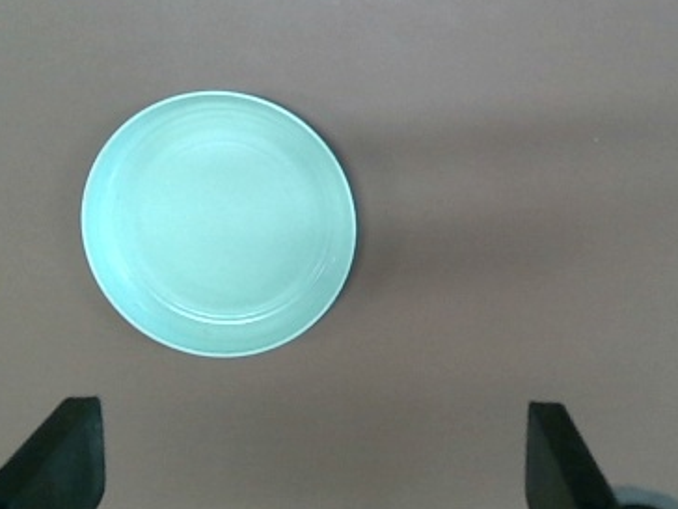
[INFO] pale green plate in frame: yes
